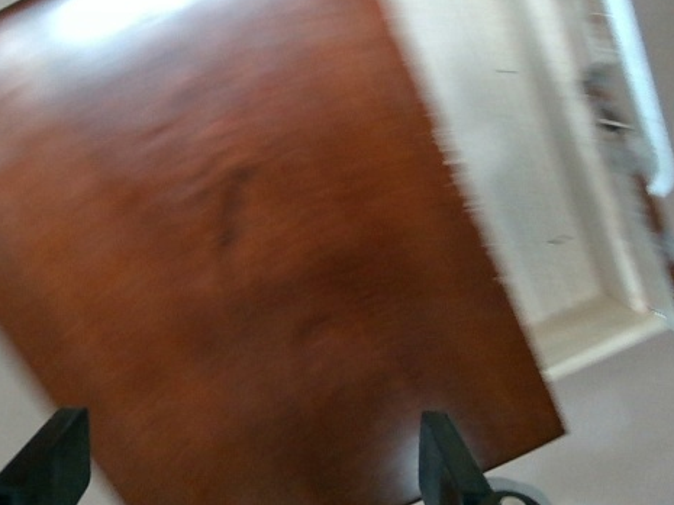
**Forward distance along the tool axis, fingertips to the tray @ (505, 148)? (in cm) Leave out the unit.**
21.9

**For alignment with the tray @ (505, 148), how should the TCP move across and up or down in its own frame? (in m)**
0.153 to the right / 0.085 up

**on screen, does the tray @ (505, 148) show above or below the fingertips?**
above

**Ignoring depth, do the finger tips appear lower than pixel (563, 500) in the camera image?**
no

